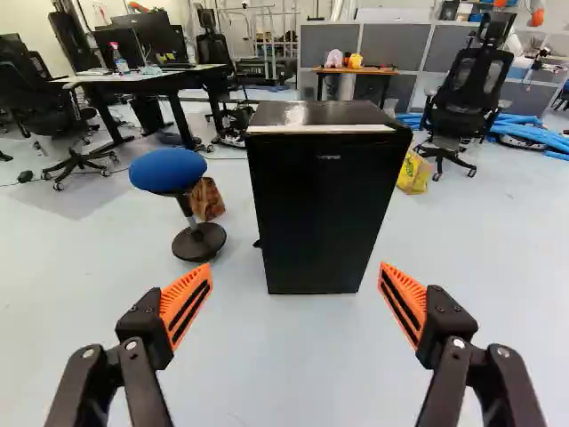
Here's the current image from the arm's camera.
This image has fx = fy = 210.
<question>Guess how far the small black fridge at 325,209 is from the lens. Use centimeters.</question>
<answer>72.5</answer>
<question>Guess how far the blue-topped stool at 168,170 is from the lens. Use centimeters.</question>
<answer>86.9</answer>
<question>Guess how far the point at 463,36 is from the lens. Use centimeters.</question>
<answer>246.2</answer>
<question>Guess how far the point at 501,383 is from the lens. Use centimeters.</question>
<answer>8.7</answer>
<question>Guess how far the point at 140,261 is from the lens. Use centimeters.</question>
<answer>122.6</answer>
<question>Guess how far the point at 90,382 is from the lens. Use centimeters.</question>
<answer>9.0</answer>
